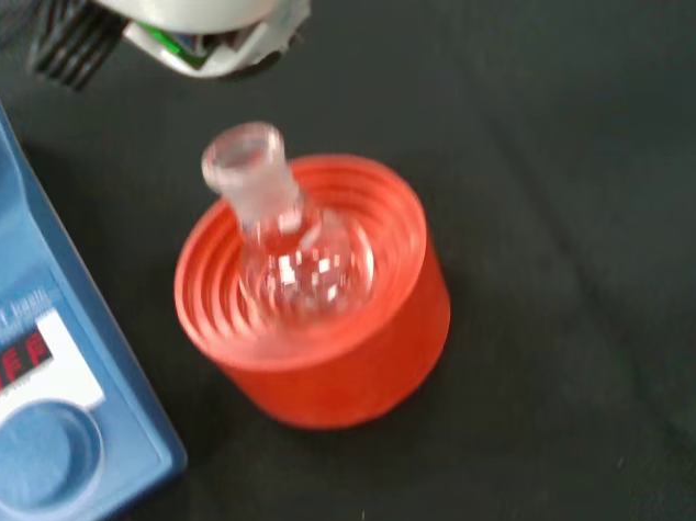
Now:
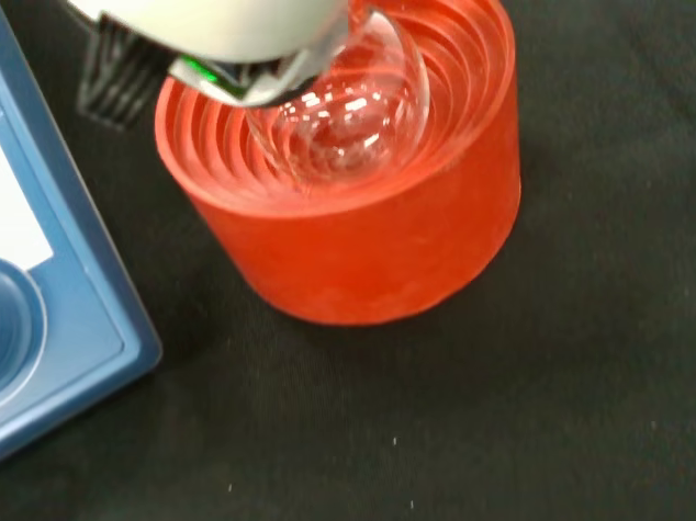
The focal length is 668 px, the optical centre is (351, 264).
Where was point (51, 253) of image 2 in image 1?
[103, 396]
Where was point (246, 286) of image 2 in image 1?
[247, 398]
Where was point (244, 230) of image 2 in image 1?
[243, 372]
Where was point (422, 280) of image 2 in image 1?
[375, 395]
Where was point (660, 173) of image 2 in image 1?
[551, 298]
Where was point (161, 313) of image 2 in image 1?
[184, 422]
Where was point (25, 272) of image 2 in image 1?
[87, 412]
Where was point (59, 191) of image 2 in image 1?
[106, 344]
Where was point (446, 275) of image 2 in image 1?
[394, 389]
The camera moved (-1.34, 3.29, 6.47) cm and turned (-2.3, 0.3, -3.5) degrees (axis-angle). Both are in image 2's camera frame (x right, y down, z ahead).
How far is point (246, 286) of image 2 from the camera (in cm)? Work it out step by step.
Match in image 1: (247, 398)
Lens distortion: small
With the camera's turn undone = (247, 398) rotated by (2.3, -0.3, 3.5) degrees = (237, 364)
Shift in y = 364 - 286 = 78 px
Pixels from centre = 364 - 264 = 100 px
Depth = (focal length × move down - pixels from centre × move ahead) / shift = (668 × 3.29 - 100 × 6.47) / 78 = (2197.72 - 647) / 78 = 1550.72 / 78 = 19.9 cm
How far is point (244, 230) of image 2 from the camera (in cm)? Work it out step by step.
Match in image 1: (243, 372)
Lens distortion: small
With the camera's turn undone = (243, 372) rotated by (2.3, -0.3, 3.5) degrees = (234, 338)
Shift in y = 338 - 230 = 108 px
Pixels from centre = 338 - 264 = 74 px
Depth = (focal length × move down - pixels from centre × move ahead) / shift = (668 × 3.29 - 74 × 6.47) / 108 = (2197.72 - 478.78) / 108 = 1718.94 / 108 = 15.9 cm
